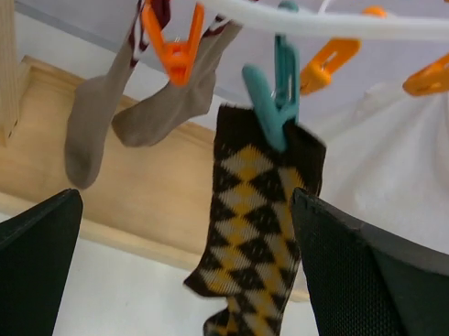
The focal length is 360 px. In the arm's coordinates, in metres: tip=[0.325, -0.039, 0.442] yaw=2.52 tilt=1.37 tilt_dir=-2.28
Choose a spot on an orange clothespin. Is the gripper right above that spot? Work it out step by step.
Orange clothespin: pixel (444, 75)
Spot straight below the gripper: (73, 294)
Offset right in the image ≈ 0.166 m
Offset up in the image ≈ 0.093 m
Image right, in the arm's axes = (cos(yaw), sin(yaw)) = (cos(2.52), sin(2.52)) = (-0.813, 0.582)
Image up, in the arm's axes = (-sin(yaw), cos(yaw)) = (-0.582, -0.813)
Move = offset right × image right + offset up × image up = 0.166 × (-0.813, 0.582) + 0.093 × (-0.582, -0.813) = (-0.189, 0.021) m
Target = tip + move = (0.325, -0.039) + (-0.189, 0.021) = (0.136, -0.018) m
Length of the move = √((-0.189)² + 0.021²) = 0.190 m
Lined up (within 0.02 m)? 0.190 ≥ 0.02, so no
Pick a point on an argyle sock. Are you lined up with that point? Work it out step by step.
Argyle sock: pixel (249, 263)
Spot straight below the gripper: (73, 294)
Offset right in the image ≈ 0.097 m
Offset up in the image ≈ -0.002 m
Image right, in the arm's axes = (cos(yaw), sin(yaw)) = (cos(2.52), sin(2.52)) = (-0.813, 0.582)
Image up, in the arm's axes = (-sin(yaw), cos(yaw)) = (-0.582, -0.813)
Move = offset right × image right + offset up × image up = 0.097 × (-0.813, 0.582) + (-0.002) × (-0.582, -0.813) = (-0.078, 0.058) m
Target = tip + move = (0.325, -0.039) + (-0.078, 0.058) = (0.247, 0.019) m
Length of the move = √((-0.078)² + 0.058²) = 0.097 m
Lined up (within 0.02 m)? 0.097 ≥ 0.02, so no
